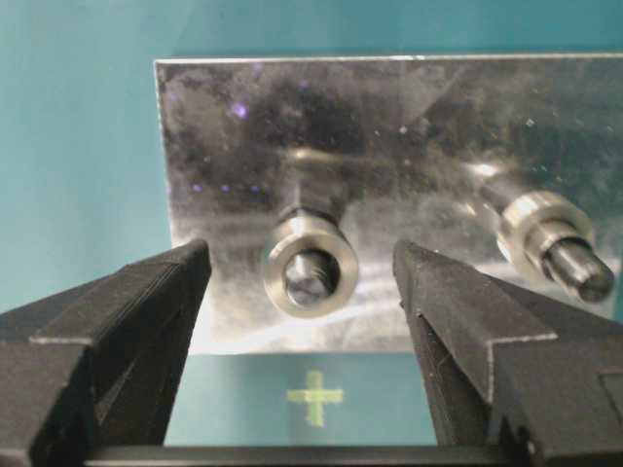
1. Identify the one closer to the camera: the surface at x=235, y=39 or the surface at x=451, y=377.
The surface at x=451, y=377.
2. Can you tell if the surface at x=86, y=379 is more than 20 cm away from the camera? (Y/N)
N.
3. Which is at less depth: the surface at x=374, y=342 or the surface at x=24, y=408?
The surface at x=24, y=408.
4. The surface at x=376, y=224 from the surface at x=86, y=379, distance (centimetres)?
Roughly 13 cm.
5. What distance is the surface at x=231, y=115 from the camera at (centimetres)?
Roughly 19 cm.
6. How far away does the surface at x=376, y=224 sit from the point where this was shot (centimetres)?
Roughly 20 cm.
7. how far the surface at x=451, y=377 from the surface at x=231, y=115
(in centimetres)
Roughly 11 cm.
